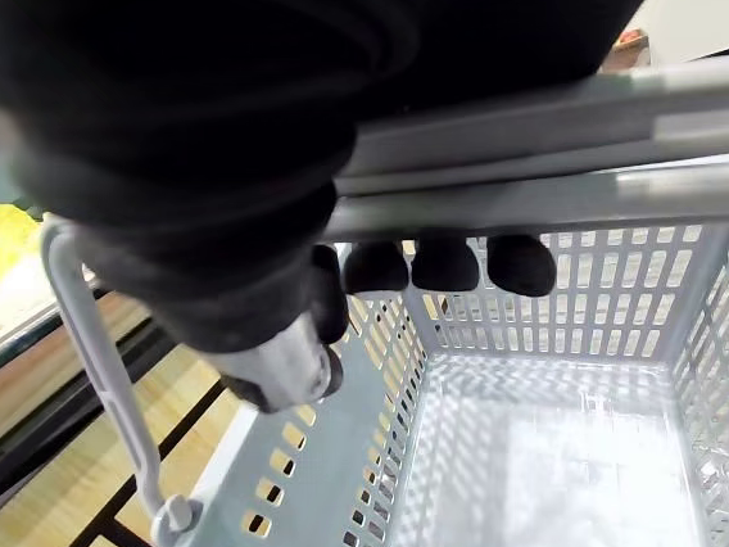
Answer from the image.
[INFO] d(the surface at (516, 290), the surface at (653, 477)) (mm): 269
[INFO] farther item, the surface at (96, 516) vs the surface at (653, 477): surface at (96, 516)
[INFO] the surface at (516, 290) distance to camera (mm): 106
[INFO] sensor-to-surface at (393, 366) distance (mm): 323
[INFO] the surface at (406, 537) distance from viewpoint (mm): 290
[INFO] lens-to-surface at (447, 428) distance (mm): 338
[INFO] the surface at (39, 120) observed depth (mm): 42
